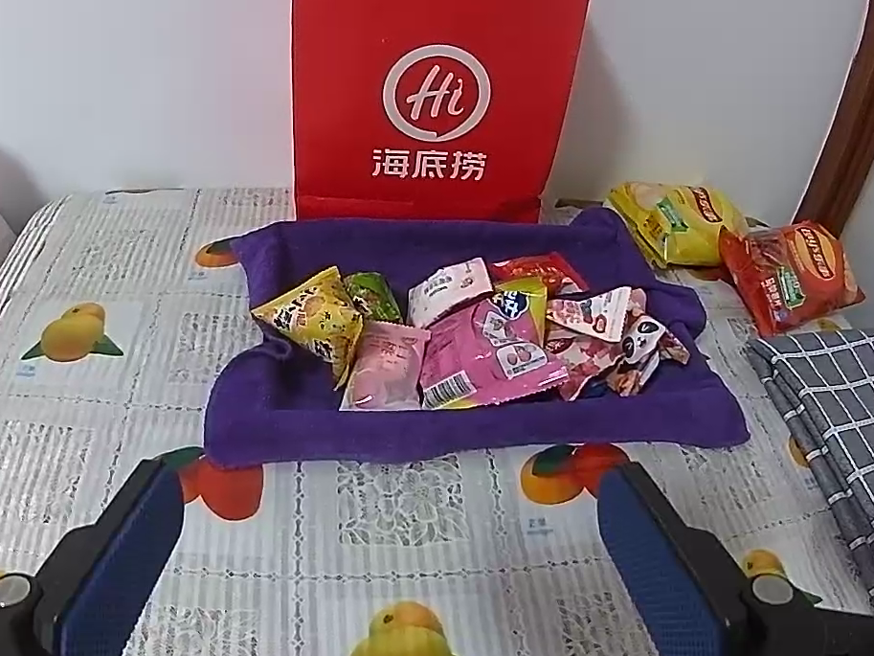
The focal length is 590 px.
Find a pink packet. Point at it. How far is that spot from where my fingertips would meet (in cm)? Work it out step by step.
Where the fingertips would meet: at (389, 464), depth ≈ 13.1 cm
Pink packet: at (387, 364), depth ≈ 39.1 cm
Forward = object depth - fingertip depth = 39.1 - 13.1 = 26.0 cm
Right of the fingertips ≈ -0.2 cm
Down from the fingertips ≈ 0.1 cm
Total distance = sqrt(forward^2 + right^2 + down^2) = sqrt(26.0^2 + (-0.2)^2 + 0.1^2) = 26.0 cm
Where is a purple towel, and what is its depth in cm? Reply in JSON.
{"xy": [275, 398], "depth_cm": 35.9}
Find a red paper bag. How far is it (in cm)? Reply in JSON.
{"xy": [435, 49], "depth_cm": 41.0}
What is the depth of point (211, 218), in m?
0.557
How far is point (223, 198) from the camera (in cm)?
58.4
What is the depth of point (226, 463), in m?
0.348
